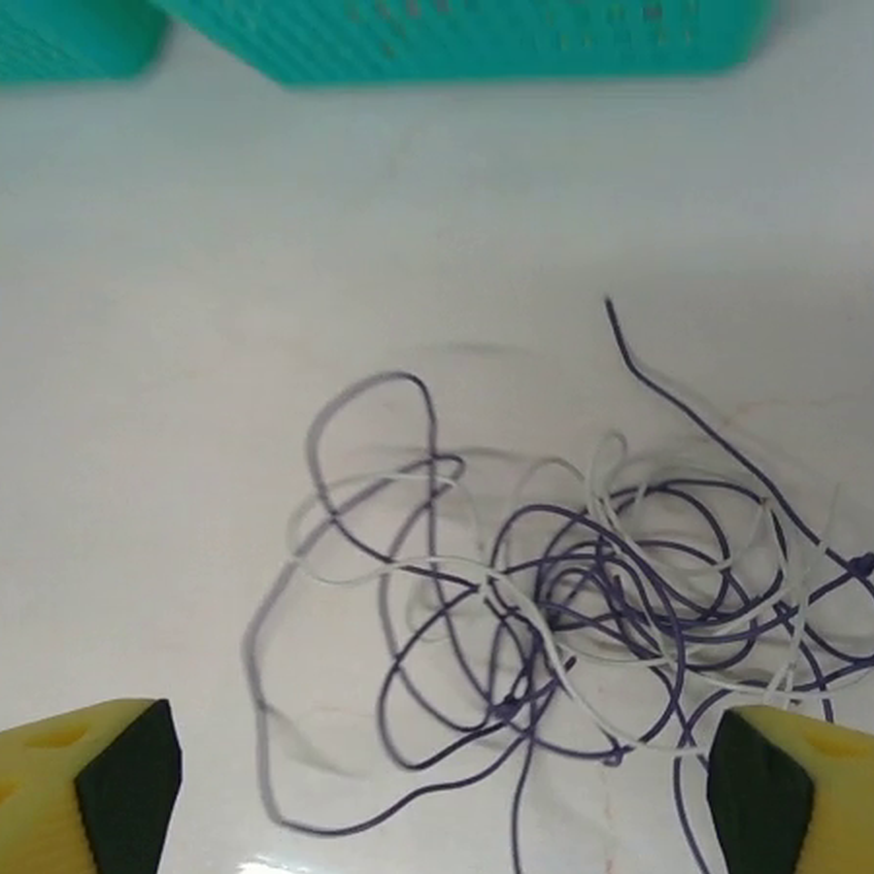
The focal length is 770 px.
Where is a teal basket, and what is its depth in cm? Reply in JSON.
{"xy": [302, 39], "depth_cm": 27.1}
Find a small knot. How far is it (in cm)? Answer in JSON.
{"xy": [867, 562], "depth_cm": 21.4}
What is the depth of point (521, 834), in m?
0.229
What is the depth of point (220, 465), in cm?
29.4
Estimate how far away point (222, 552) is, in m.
0.285
